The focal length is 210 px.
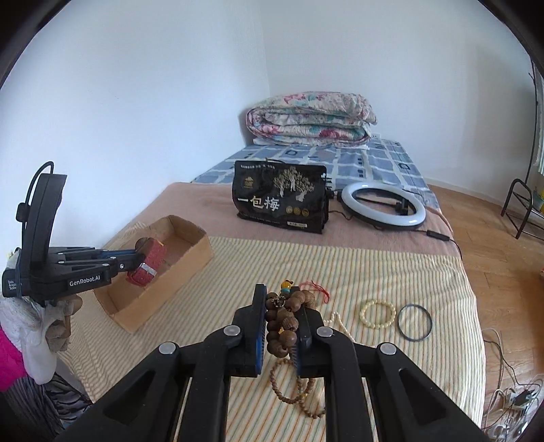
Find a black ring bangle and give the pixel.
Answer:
(414, 321)

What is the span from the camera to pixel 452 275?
0.312 metres

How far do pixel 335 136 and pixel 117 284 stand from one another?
117.5 cm

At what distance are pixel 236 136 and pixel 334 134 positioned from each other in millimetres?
571

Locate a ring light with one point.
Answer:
(384,205)

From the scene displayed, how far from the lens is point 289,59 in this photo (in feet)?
3.824

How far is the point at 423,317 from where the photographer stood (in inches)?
10.52

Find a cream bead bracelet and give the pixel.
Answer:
(377, 312)

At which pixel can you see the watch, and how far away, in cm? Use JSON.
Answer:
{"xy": [148, 261], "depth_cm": 19.1}

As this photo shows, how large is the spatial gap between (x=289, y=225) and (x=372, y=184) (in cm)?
34.3

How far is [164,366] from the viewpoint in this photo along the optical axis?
5.2cm

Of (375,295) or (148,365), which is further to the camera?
(375,295)

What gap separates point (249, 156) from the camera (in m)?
1.060

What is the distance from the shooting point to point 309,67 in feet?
3.822

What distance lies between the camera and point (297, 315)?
0.095m

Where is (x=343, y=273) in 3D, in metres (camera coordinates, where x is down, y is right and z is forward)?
(0.068, 0.131, 0.370)

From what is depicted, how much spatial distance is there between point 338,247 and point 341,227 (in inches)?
3.06

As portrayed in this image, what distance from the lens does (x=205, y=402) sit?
40 mm

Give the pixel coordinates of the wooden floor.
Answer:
(492, 294)

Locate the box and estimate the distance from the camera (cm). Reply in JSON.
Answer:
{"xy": [190, 251], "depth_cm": 36.9}

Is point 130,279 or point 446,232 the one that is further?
point 446,232

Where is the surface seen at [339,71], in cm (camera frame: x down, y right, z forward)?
(-120.0, 47.8, 111.8)

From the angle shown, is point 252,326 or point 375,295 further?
point 375,295
